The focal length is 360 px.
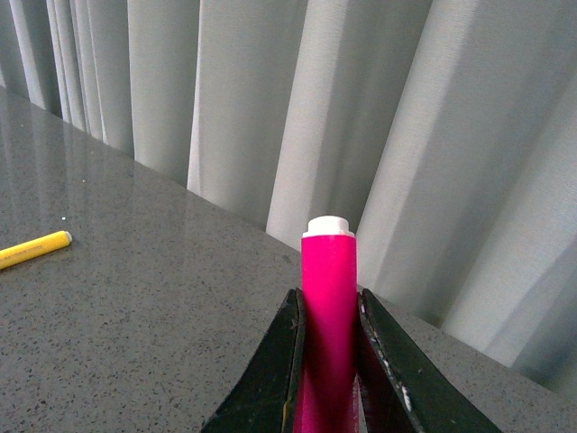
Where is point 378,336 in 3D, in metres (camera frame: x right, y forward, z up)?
(0.019, 0.076, -0.025)

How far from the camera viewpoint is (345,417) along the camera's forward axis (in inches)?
3.27

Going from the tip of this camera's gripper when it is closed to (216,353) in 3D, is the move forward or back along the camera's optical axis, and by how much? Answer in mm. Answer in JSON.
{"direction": "forward", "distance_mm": 191}

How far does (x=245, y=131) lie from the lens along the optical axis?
18.11 inches

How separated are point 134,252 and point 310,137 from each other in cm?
22.8

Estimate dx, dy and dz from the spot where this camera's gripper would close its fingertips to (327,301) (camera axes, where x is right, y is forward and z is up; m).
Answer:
(0.001, -0.015, 0.003)

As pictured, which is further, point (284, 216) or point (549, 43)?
point (284, 216)

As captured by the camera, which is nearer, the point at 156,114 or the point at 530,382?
the point at 530,382

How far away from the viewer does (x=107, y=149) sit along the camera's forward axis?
2.046ft

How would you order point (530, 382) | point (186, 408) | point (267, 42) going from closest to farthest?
point (186, 408), point (530, 382), point (267, 42)

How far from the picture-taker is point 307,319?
3.44 inches

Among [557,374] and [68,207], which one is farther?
[68,207]

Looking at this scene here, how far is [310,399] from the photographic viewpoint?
0.085 meters

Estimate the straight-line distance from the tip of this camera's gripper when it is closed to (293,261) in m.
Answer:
0.333

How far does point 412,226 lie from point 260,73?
24.3 cm

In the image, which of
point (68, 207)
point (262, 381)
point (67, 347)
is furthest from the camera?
point (68, 207)

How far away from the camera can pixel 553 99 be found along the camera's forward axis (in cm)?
29.2

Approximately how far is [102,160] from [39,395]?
424 millimetres

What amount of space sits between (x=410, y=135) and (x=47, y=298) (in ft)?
1.156

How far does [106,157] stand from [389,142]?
469 millimetres

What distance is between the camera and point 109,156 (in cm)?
59.8

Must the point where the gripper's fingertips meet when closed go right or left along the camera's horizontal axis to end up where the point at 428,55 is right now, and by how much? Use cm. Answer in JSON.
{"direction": "right", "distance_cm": 10.5}

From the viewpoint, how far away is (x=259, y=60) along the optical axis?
407 mm

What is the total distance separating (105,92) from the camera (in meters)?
0.581

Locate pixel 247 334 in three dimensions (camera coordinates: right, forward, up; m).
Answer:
(-0.037, 0.317, -0.100)

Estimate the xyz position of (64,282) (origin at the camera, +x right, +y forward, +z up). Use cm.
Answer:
(-21.1, 33.4, -5.8)
